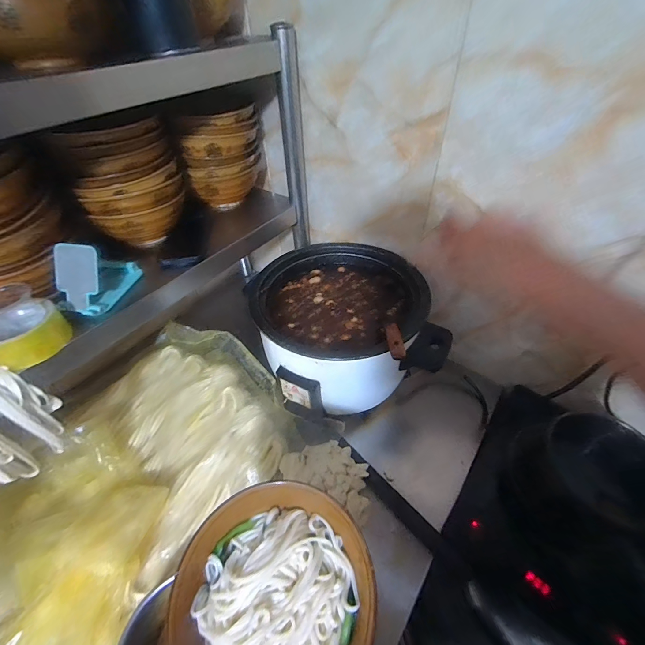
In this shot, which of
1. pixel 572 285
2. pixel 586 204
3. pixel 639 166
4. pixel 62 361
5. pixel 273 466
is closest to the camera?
pixel 639 166

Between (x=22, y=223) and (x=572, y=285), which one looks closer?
(x=22, y=223)

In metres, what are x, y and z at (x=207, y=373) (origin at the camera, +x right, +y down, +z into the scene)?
(-0.255, 0.113, 0.726)

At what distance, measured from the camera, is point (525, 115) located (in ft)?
1.40

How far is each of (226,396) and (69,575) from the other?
338mm

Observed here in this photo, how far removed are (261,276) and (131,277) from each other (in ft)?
0.74

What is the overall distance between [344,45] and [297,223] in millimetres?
322

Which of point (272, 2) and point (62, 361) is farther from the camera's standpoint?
point (62, 361)

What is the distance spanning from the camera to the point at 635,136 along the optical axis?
1.265 ft

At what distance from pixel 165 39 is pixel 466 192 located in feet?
1.56

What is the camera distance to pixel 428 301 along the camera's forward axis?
578 millimetres

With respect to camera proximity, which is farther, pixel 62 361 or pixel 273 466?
pixel 62 361

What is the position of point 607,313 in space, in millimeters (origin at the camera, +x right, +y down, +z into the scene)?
(421, -13, 482)

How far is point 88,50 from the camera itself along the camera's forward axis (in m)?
0.39

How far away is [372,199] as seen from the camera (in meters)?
0.65

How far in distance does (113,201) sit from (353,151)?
1.362 feet

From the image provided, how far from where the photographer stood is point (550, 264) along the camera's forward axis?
500 mm

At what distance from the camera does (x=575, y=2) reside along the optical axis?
348mm

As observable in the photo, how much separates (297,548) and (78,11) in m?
0.63

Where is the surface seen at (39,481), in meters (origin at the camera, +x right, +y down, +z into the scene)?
(-0.479, 0.269, 0.553)

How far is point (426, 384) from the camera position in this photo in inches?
28.67

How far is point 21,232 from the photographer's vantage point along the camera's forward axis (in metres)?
0.42

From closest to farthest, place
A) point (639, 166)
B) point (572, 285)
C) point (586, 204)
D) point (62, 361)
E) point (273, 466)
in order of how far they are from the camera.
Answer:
point (639, 166) < point (586, 204) < point (572, 285) < point (273, 466) < point (62, 361)
